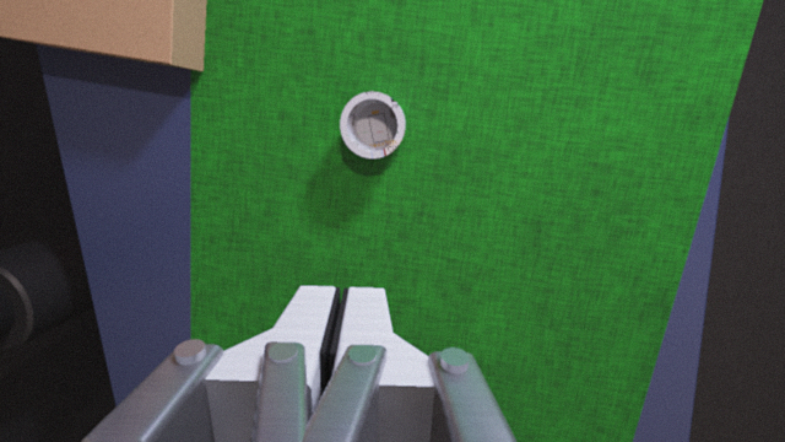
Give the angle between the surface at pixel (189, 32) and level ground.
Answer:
90 deg.
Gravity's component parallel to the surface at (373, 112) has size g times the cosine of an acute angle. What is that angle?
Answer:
89 deg.
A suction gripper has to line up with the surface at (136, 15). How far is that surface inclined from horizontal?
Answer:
0 deg.
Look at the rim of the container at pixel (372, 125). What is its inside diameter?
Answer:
36 mm.
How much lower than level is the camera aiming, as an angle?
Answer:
75 deg.
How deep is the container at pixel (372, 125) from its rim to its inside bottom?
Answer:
25 mm.
